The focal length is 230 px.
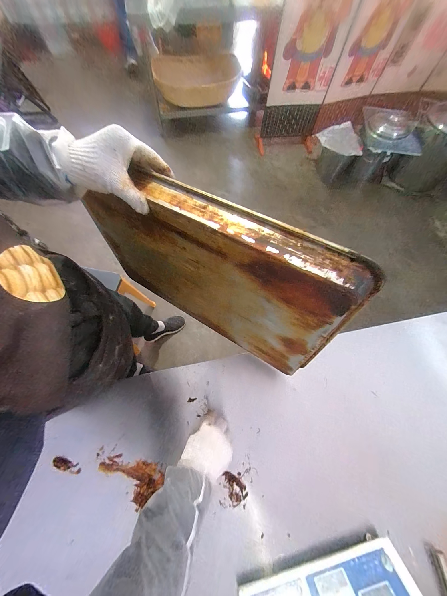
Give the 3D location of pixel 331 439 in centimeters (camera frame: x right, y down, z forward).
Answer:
(27.2, 35.5, 57.3)

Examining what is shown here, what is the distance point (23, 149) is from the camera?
0.30 m

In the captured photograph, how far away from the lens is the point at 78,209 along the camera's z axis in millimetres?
1630

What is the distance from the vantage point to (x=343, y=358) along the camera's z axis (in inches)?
25.14

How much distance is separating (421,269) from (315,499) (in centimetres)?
185.3

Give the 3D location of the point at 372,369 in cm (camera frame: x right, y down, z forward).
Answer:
(41.9, 20.0, 64.4)

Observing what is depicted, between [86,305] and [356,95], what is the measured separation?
268.5 cm

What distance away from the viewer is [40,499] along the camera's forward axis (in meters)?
0.51

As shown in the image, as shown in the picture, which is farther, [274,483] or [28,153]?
[274,483]

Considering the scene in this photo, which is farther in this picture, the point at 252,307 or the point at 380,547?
the point at 380,547

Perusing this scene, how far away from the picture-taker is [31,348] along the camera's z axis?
0.25 meters

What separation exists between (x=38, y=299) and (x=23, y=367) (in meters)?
0.09

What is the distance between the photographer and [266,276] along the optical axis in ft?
1.05

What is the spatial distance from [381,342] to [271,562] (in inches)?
23.47

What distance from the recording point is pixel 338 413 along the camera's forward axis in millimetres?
594

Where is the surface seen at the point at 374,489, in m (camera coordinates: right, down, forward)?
(0.360, 0.455, 0.544)

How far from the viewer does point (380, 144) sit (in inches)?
71.46

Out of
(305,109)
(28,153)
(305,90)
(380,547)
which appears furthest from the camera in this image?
(305,109)

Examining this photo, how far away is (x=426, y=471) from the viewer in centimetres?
58.8

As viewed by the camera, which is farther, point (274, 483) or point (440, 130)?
point (440, 130)

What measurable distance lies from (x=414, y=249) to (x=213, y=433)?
2.11m

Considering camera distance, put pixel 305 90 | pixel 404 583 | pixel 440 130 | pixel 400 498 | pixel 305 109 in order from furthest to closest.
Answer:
pixel 305 109 → pixel 305 90 → pixel 440 130 → pixel 400 498 → pixel 404 583

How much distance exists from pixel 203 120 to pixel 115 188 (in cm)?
233.8
